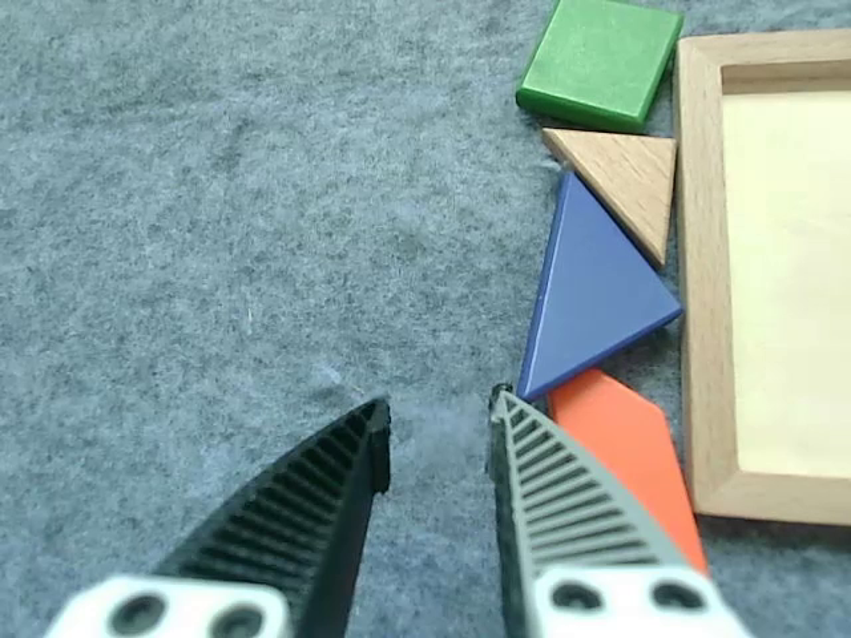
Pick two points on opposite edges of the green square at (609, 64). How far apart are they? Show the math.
Physical span: about 3.4 cm
Edge pixels: (542, 37), (657, 83)
Apparent span = sqrt((657 - 542)^2 + (83 - 37)^2) = 124 px
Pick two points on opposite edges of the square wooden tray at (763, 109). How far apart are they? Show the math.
Physical span: about 11.9 cm
Edge pixels: (763, 33), (763, 517)
Apparent span = 517 - 33 = 484 px
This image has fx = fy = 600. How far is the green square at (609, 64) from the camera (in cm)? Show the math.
Distance from the camera = focal length * physical span / apparent span = 600 * 3.4 / 124 = 16.5 cm
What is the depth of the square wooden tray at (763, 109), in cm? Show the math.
Distance from the camera = focal length * physical span / apparent span = 600 * 11.9 / 484 = 14.8 cm
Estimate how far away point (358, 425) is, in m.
0.121
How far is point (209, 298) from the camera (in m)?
0.177
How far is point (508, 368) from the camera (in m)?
0.156
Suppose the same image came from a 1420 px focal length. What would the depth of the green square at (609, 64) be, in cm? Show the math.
Distance from the camera = focal length * physical span / apparent span = 1420 * 3.4 / 124 = 38.9 cm
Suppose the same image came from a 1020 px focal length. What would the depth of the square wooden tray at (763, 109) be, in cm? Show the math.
Distance from the camera = focal length * physical span / apparent span = 1020 * 11.9 / 484 = 25.1 cm
